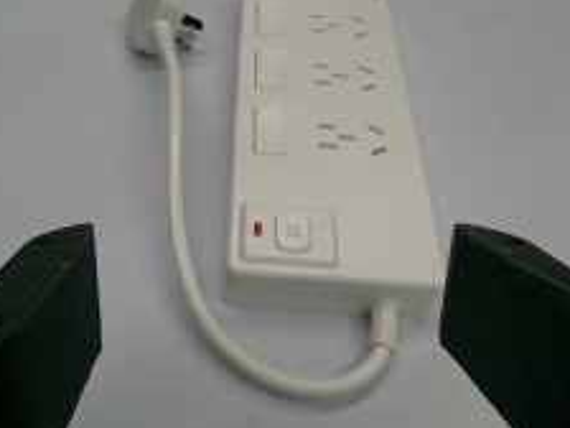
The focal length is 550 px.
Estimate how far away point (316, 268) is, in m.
0.211
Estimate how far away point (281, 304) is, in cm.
22.4
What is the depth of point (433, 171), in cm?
27.9
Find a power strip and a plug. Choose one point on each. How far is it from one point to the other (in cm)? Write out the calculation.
Power strip: pixel (332, 225), depth ~ 22.2 cm
Plug: pixel (159, 6), depth ~ 29.0 cm
Difference across the image ~ 14.3 cm
Depth difference = 29.0 - 22.2 = 6.8 cm
Total distance = sqrt(difference across the image**2 + depth difference**2) = sqrt(14.3**2 + 6.8**2) = 15.8 cm
